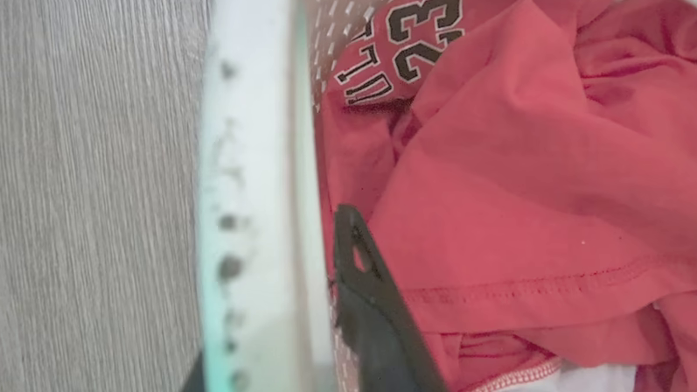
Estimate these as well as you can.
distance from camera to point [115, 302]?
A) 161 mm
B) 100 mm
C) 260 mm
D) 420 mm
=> C)
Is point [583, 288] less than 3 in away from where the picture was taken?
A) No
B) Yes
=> A)
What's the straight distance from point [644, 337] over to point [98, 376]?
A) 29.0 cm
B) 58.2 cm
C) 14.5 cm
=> A)
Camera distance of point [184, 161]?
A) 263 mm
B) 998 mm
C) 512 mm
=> A)
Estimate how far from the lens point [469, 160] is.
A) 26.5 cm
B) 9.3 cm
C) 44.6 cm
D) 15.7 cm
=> D)
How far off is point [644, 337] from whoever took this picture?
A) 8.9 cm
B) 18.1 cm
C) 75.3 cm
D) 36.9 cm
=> B)
